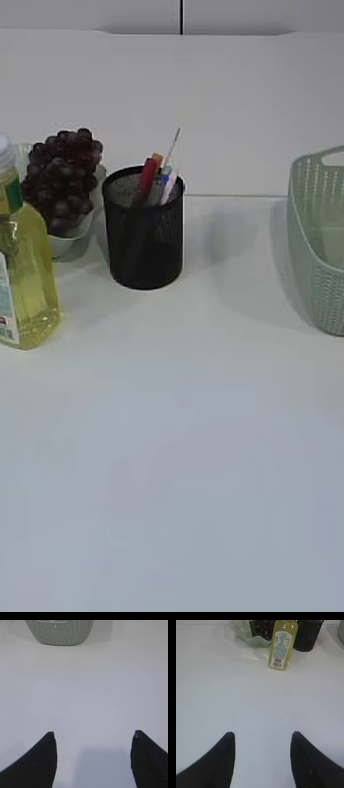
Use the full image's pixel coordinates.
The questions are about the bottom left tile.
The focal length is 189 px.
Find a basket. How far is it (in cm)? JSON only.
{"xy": [58, 626], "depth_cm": 41.5}
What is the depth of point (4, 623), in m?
0.53
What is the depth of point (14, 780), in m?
0.07
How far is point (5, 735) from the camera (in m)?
0.34
